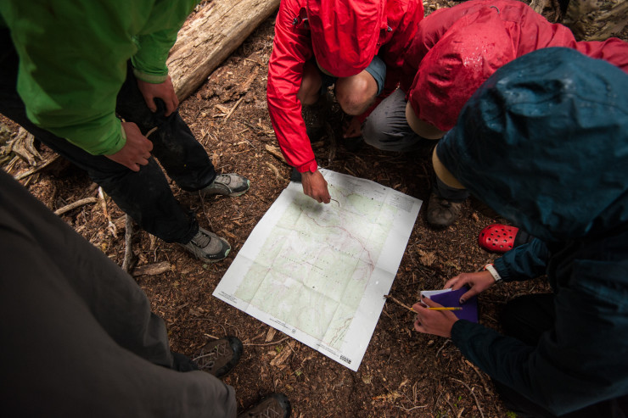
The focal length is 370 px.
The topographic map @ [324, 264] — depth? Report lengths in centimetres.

126.9

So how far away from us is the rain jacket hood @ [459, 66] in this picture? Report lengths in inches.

36.2

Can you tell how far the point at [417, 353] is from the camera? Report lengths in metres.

1.168

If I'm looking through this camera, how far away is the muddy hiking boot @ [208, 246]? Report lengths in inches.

49.4

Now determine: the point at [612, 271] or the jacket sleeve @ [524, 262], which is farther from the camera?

jacket sleeve @ [524, 262]

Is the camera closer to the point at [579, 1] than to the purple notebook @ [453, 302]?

no

